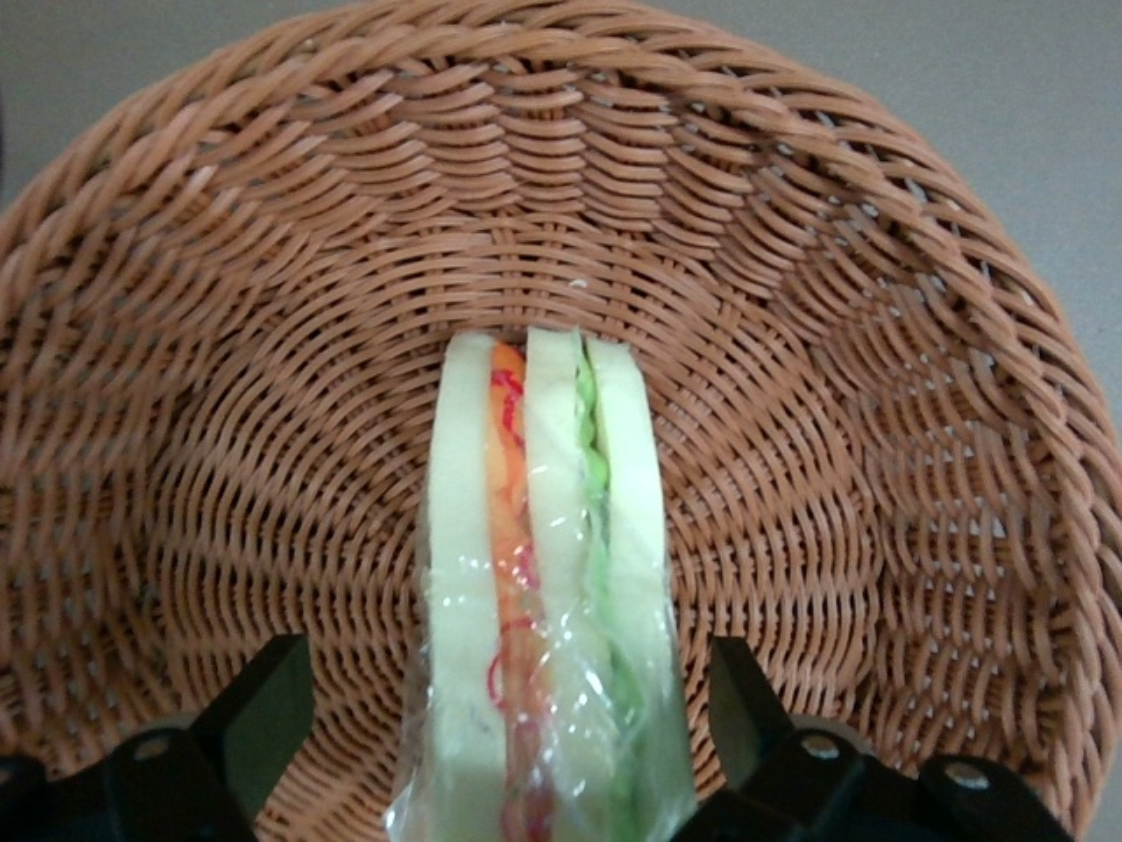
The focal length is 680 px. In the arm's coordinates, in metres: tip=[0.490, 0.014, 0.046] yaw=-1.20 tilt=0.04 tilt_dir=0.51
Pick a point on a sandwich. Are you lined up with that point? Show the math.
Sandwich: pixel (546, 579)
Going straight down, the gripper lands at: (515, 647)
Offset right in the image ≈ 0.008 m
Offset up in the image ≈ 0.027 m
Image right, in the arm's axes = (cos(yaw), sin(yaw)) = (cos(-1.20), sin(-1.20)) = (0.362, -0.932)
Image up, in the arm's axes = (-sin(yaw), cos(yaw)) = (0.932, 0.362)
Move = offset right × image right + offset up × image up = 0.008 × (0.362, -0.932) + 0.027 × (0.932, 0.362) = (0.028, 0.002) m
Target = tip + move = (0.490, 0.014) + (0.028, 0.002) = (0.518, 0.016) m
Distance to move = √(0.028² + 0.002²) = 0.028 m
Lined up (within 0.02 m)? 0.028 ≥ 0.02, so no
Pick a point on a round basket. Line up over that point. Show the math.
Round basket: pixel (228, 351)
Going straight down, the gripper lands at: (515, 647)
Offset right in the image ≈ -0.083 m
Offset up in the image ≈ 0.071 m
Image right, in the arm's axes = (cos(yaw), sin(yaw)) = (cos(-1.20), sin(-1.20)) = (0.362, -0.932)
Image up, in the arm's axes = (-sin(yaw), cos(yaw)) = (0.932, 0.362)
Move = offset right × image right + offset up × image up = -0.083 × (0.362, -0.932) + 0.071 × (0.932, 0.362) = (0.036, 0.103) m
Target = tip + move = (0.490, 0.014) + (0.036, 0.103) = (0.526, 0.117) m
Distance to move = √(0.036² + 0.103²) = 0.109 m
Lined up already (within 0.02 m)? 0.109 ≥ 0.02, so no
